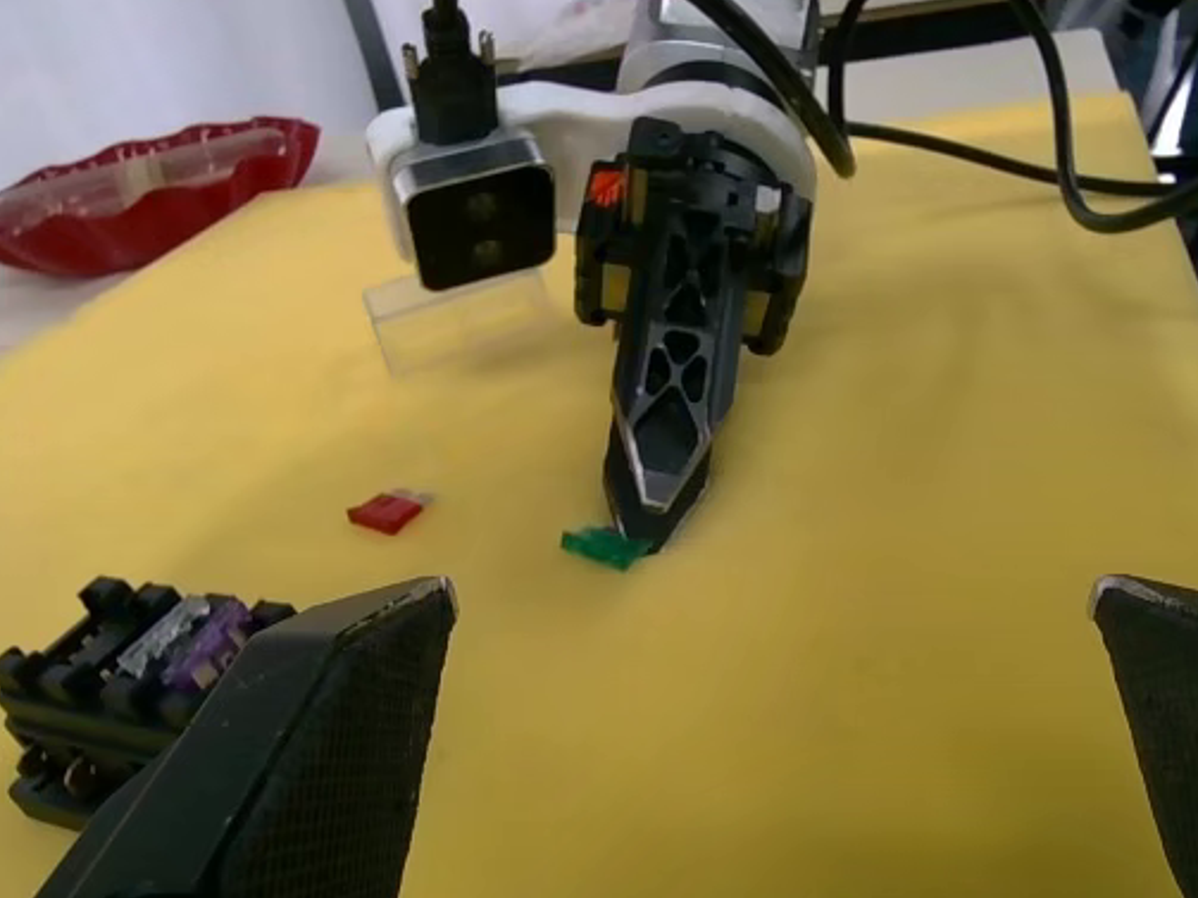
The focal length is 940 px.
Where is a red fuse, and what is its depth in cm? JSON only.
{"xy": [387, 513], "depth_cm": 26.1}
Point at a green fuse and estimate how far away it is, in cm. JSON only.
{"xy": [603, 546], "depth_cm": 23.0}
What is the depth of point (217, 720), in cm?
6.7
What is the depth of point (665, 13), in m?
0.27
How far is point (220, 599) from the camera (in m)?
0.20
